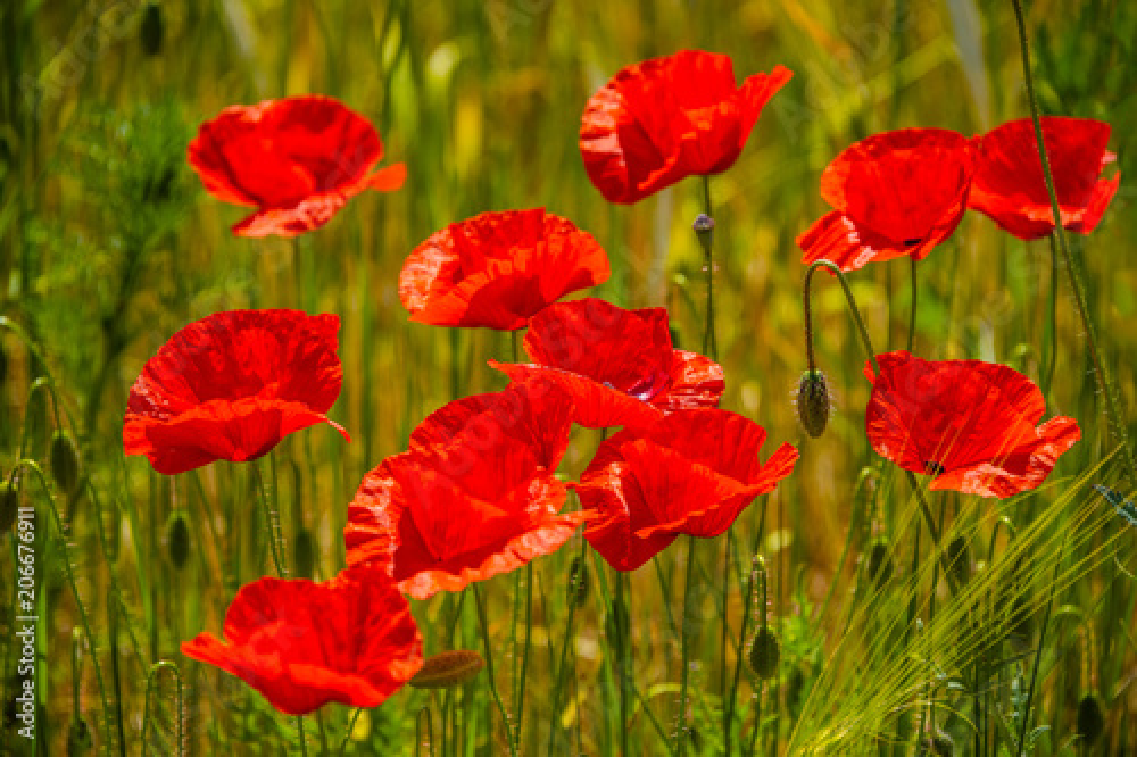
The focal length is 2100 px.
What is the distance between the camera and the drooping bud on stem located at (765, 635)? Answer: It's roughly 67.2 centimetres from the lens.
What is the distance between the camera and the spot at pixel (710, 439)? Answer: It's roughly 60.1 centimetres from the lens.
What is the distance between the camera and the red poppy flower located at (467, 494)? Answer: It's roughly 58.1 centimetres from the lens.
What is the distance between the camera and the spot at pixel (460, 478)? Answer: It's roughly 58.7 centimetres from the lens.
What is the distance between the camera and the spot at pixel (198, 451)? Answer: It's roughly 63.0 centimetres from the lens.
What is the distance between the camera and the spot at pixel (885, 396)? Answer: It's roughly 62.9 centimetres from the lens.
